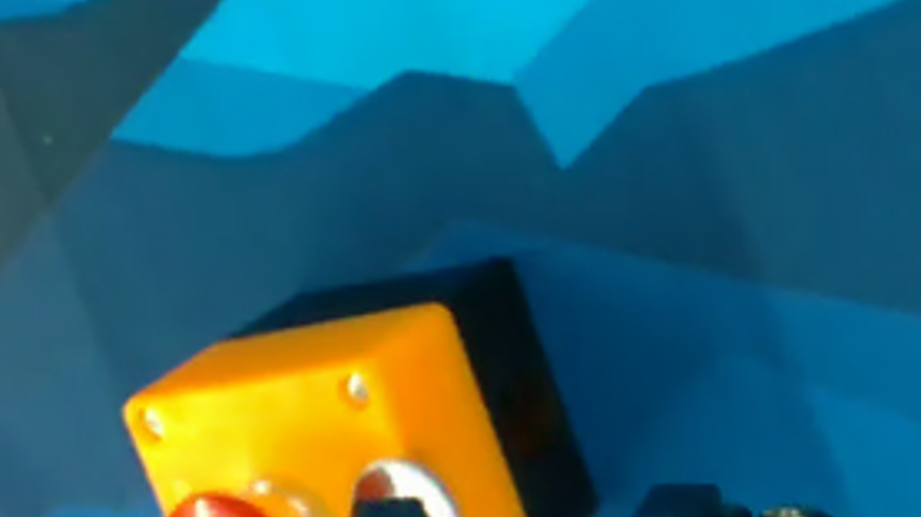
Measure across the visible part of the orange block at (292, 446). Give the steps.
True size ≈ 10.1 cm
Edge pixels: (147, 474), (557, 396)
Size in pixels = √((557 − 147)² + (474 − 396)²) = 417 px
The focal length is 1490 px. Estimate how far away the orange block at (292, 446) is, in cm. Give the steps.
Depth = focal length × true size ÷ size in pixels = 1490 × 10.1 ÷ 417 = 36.1 cm
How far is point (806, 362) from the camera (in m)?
0.344
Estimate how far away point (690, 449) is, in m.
0.366
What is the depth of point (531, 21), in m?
0.352
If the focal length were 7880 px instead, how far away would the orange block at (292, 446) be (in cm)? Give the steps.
Depth = focal length × true size ÷ size in pixels = 7880 × 10.1 ÷ 417 = 190.9 cm
